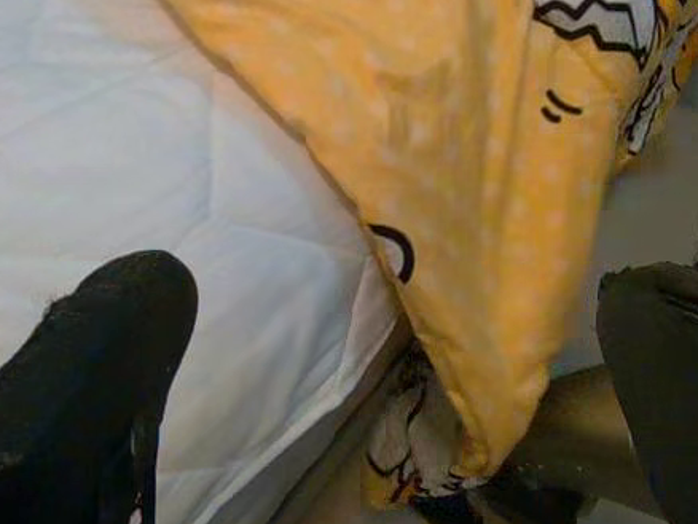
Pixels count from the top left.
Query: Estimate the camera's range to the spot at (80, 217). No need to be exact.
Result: 0.30 m
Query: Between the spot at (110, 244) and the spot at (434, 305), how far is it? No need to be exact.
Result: 0.17 m
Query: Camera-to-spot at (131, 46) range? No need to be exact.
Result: 0.34 m
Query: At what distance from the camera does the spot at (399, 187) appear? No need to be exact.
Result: 0.34 m
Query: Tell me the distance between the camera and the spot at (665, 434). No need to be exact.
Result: 0.08 m
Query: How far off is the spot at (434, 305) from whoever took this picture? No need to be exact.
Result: 0.36 m
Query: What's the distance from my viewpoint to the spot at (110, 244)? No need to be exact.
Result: 0.29 m
